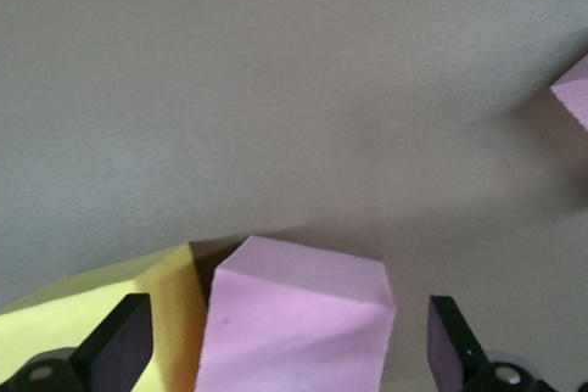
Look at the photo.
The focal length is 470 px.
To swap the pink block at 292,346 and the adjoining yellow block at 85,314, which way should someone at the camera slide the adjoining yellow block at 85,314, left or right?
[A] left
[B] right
B

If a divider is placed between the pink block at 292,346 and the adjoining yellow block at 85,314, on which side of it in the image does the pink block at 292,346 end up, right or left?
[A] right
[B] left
A

